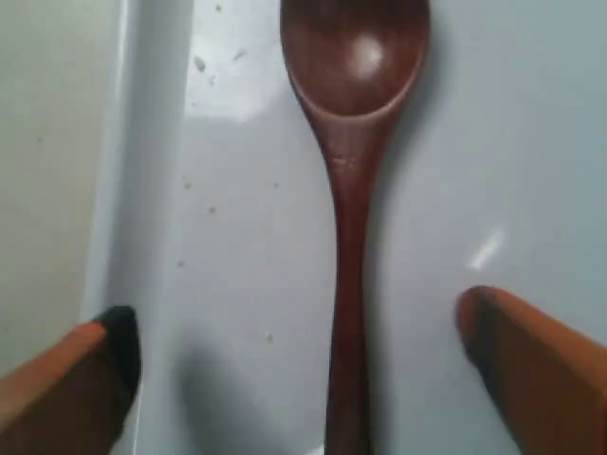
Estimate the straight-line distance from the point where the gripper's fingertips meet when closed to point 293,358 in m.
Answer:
0.020

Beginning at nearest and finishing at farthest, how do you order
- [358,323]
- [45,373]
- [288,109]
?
[45,373]
[358,323]
[288,109]

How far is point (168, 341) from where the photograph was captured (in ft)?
0.479

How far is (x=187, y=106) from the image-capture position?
0.489ft

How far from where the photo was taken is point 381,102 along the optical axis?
12.2cm

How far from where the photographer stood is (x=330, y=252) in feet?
0.449

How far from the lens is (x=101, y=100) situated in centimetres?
15.7

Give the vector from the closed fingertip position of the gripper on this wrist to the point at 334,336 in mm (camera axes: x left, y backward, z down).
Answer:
(-7, -3, 0)

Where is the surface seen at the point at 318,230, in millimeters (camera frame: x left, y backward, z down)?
(-5, -138, 7)

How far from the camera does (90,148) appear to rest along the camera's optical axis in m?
0.157

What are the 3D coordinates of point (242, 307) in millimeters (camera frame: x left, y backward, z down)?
(18, -140, 30)

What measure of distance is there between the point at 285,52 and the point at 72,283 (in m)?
0.102

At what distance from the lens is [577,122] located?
0.420 ft

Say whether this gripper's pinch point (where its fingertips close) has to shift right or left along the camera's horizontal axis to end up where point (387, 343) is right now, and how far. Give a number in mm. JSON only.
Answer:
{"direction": "right", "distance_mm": 22}

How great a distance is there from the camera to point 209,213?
148mm

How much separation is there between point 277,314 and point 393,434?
0.045m

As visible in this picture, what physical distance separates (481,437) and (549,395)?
0.143 feet

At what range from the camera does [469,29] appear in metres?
0.134

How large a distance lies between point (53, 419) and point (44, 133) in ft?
0.351

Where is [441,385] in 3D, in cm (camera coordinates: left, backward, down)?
(-3.8, -12.8, 4.8)

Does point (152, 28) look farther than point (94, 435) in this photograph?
Yes

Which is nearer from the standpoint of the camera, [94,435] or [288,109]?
[94,435]

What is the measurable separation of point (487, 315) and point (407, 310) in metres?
0.023

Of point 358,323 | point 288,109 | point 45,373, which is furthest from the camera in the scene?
point 288,109

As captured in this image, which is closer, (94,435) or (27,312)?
(94,435)

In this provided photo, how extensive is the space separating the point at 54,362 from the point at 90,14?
12.0cm

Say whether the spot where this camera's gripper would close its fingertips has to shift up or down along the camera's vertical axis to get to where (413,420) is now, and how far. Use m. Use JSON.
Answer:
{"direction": "down", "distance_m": 0.024}
